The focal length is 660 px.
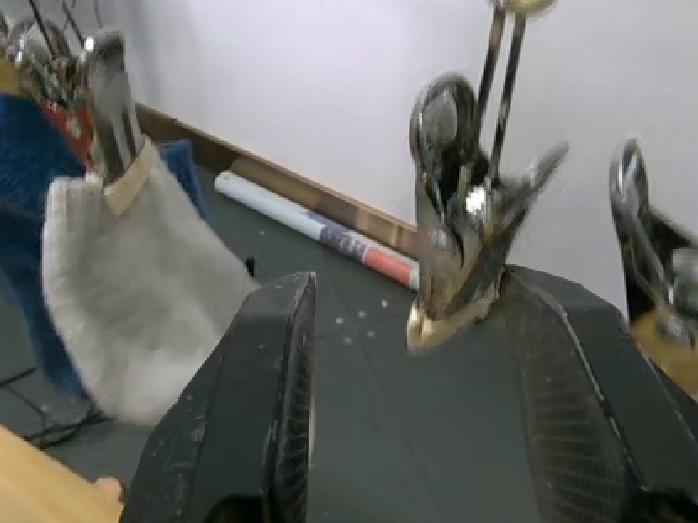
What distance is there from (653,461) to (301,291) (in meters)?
0.05

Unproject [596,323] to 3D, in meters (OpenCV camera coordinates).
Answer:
(0.029, 0.007, 0.078)

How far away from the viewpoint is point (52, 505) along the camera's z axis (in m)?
0.31

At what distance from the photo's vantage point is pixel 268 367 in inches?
2.94

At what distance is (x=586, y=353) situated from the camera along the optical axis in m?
0.07

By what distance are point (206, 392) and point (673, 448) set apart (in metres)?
0.05

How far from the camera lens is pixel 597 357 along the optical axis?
0.07 meters

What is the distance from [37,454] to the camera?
0.33 metres

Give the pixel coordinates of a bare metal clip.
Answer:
(460, 224)

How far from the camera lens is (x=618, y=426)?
0.218 feet

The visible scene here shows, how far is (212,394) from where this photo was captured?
0.07 m

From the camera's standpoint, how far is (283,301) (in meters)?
0.09

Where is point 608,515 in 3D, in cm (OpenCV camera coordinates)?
(2.6, 2.6, 6.7)
